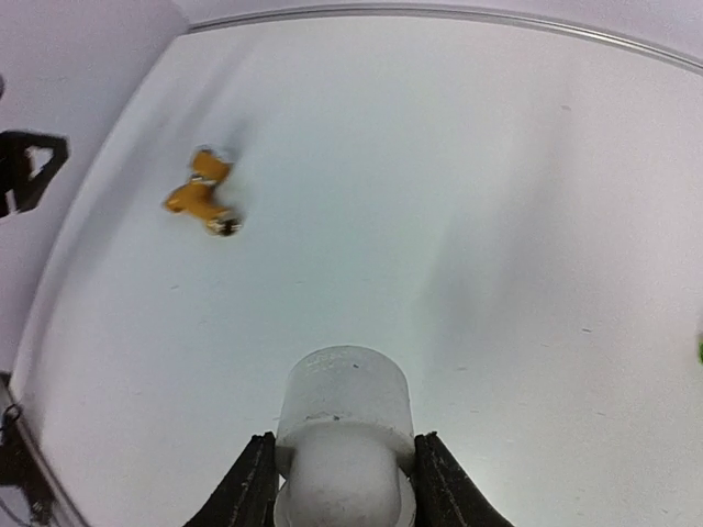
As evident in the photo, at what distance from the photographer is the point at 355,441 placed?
0.254 feet

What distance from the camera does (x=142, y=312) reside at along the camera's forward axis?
0.360 meters

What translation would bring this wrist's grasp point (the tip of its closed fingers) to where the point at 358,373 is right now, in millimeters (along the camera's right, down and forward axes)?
(2, -23, 2)

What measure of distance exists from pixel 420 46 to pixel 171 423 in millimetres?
437

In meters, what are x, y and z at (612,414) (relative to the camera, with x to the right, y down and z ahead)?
(0.174, 0.097, 0.188)

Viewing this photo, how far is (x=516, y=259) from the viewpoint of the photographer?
0.244 m

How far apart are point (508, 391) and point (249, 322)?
206 mm

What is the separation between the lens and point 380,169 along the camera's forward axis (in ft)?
1.000

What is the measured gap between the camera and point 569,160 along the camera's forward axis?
9.74 inches

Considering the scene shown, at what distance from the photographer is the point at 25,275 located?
48.6 centimetres

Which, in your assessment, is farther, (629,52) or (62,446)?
(62,446)

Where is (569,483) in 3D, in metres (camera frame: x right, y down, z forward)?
(0.145, 0.141, 0.185)

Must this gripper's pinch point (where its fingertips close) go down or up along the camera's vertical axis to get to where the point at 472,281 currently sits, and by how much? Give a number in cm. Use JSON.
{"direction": "up", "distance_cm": 3.9}

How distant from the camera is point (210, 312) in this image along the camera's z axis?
0.325 m

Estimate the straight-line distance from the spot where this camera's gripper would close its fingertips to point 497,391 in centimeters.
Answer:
16.5

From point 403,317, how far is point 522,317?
0.082 meters

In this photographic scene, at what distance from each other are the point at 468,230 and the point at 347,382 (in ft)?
0.657

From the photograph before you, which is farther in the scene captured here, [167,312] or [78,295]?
[78,295]

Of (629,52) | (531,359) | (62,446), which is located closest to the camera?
(531,359)

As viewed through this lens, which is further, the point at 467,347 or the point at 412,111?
the point at 412,111

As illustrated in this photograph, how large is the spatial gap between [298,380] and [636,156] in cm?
29.6

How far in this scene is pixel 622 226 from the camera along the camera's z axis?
0.219 m

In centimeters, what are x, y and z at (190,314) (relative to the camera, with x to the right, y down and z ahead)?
(-14.3, 4.7, 33.3)

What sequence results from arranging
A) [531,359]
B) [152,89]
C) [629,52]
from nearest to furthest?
1. [531,359]
2. [629,52]
3. [152,89]

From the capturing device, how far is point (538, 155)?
0.258m

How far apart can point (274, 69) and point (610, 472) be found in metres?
0.497

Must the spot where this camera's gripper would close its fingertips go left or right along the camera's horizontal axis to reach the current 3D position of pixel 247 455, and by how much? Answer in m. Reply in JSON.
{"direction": "left", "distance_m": 0.025}
